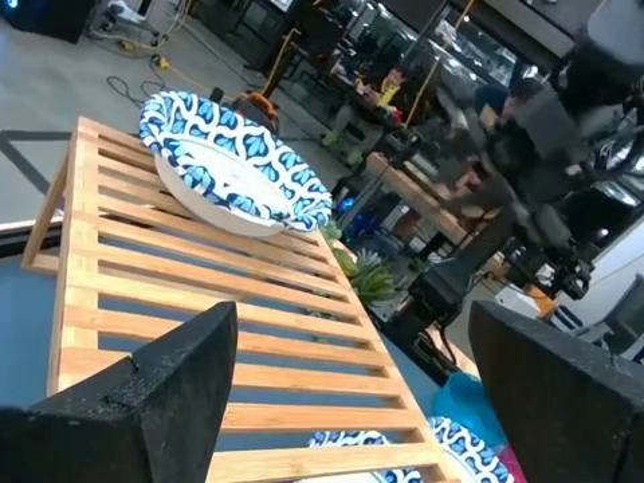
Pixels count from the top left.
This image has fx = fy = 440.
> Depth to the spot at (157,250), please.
It's 0.309 m away.
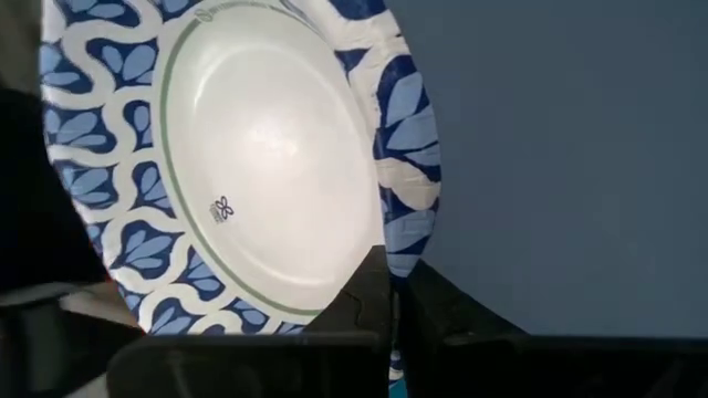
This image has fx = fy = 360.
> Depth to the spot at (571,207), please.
It's 0.210 m away.
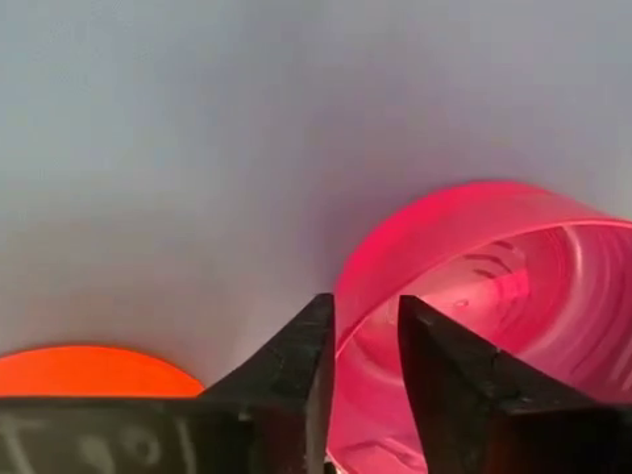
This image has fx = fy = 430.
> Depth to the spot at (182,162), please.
It's 0.115 m away.
